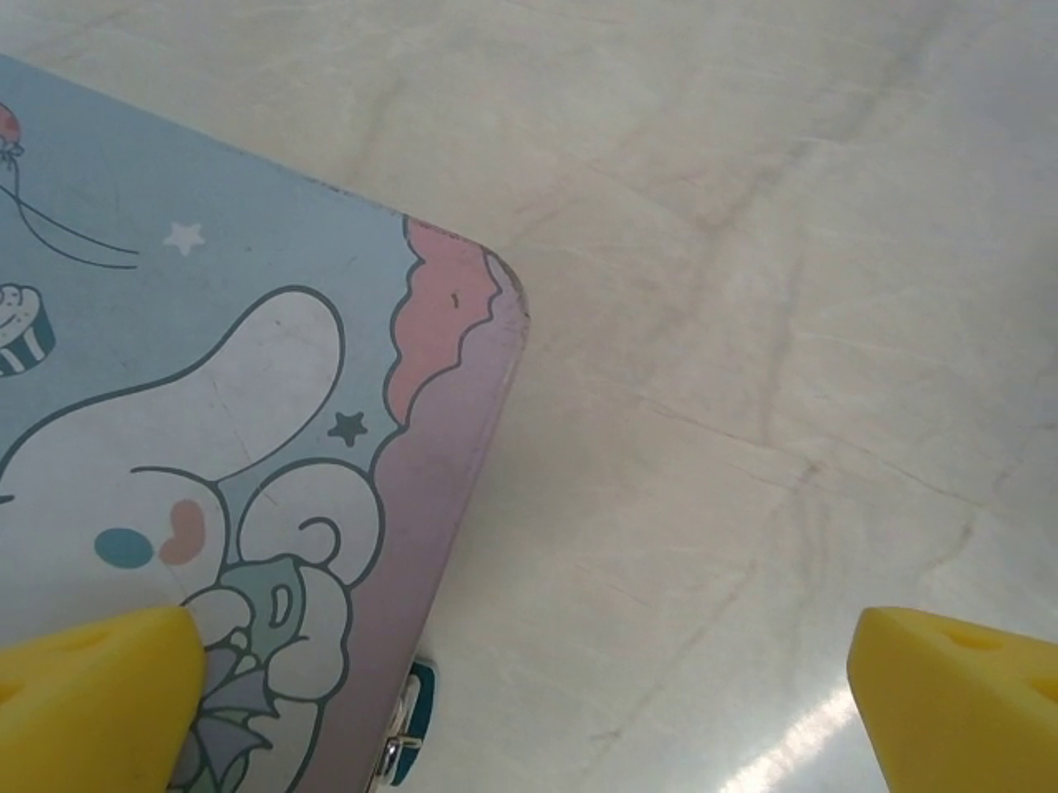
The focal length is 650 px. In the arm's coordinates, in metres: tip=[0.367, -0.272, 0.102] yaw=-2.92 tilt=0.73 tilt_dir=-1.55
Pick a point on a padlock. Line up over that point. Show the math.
Padlock: pixel (414, 714)
Going straight down, the gripper lands at: (468, 609)
Gap right in the picture ≈ -0.014 m
Gap up in the picture ≈ -0.026 m
Picture right, in the arm's axes = (cos(yaw), sin(yaw)) = (cos(-2.92), sin(-2.92)) = (-0.976, -0.220)
Picture up, in the arm's axes = (-sin(yaw), cos(yaw)) = (0.220, -0.976)
Move = gap right × picture right + gap up × picture up = -0.014 × (-0.976, -0.220) + (-0.026) × (0.220, -0.976) = (0.008, 0.028) m
New position = tip + move = (0.367, -0.272) + (0.008, 0.028) = (0.375, -0.244) m
Length of the move = √(0.008² + 0.028²) = 0.029 m
Lined up before moving (within 0.02 m)? 0.029 ≥ 0.02, so no
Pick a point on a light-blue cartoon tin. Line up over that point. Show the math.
Light-blue cartoon tin: pixel (215, 430)
Going straight down, the gripper lands at: (468, 609)
Gap right in the picture ≈ -0.046 m
Gap up in the picture ≈ 0.031 m
Picture right, in the arm's axes = (cos(yaw), sin(yaw)) = (cos(-2.92), sin(-2.92)) = (-0.976, -0.220)
Picture up, in the arm's axes = (-sin(yaw), cos(yaw)) = (0.220, -0.976)
Move = gap right × picture right + gap up × picture up = -0.046 × (-0.976, -0.220) + 0.031 × (0.220, -0.976) = (0.052, -0.020) m
New position = tip + move = (0.367, -0.272) + (0.052, -0.020) = (0.419, -0.292) m
Length of the move = √(0.052² + (-0.020)²) = 0.056 m
Lined up before moving (within 0.02 m)? 0.056 ≥ 0.02, so no
